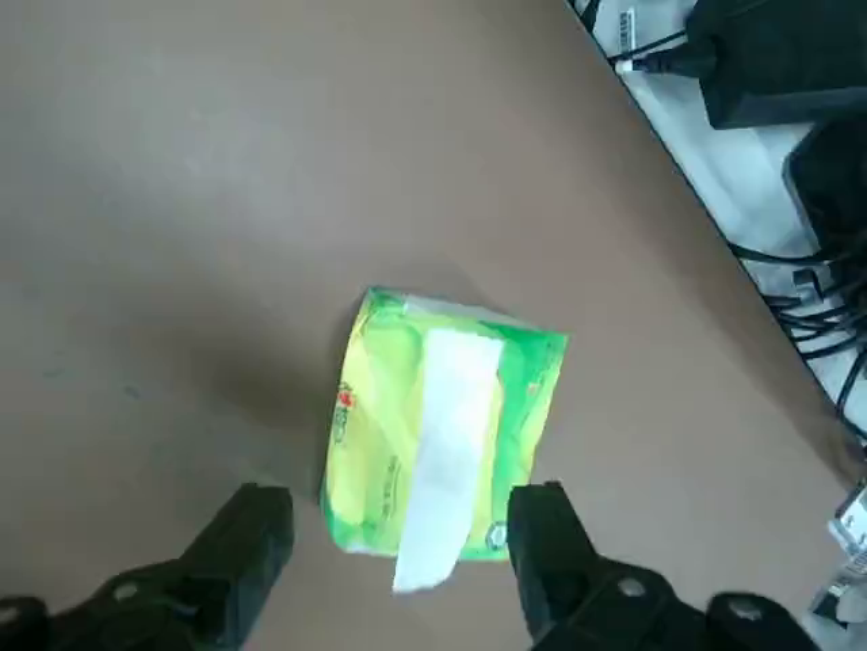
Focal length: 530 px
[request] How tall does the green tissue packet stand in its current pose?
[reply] ~6 cm
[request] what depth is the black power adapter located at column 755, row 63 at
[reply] ~30 cm
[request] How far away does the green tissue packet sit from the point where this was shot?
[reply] ~26 cm
